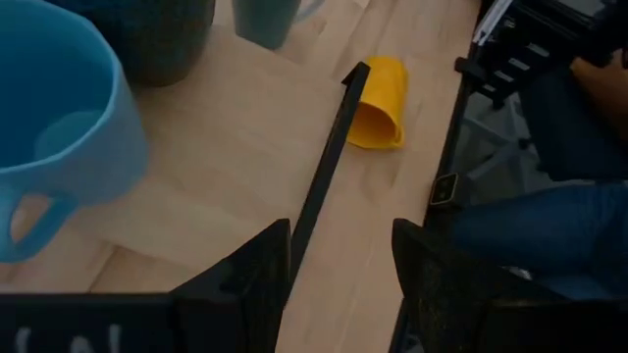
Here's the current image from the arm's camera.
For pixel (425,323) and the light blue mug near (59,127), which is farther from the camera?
Probably the light blue mug near (59,127).
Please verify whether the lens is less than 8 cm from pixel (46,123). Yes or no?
No
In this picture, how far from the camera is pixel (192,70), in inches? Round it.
Its depth is about 10 in.
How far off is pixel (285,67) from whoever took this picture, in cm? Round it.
I'd estimate 29 cm.
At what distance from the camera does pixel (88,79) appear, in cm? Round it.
About 19 cm from the camera.
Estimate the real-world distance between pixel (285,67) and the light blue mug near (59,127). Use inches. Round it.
Roughly 7 in.
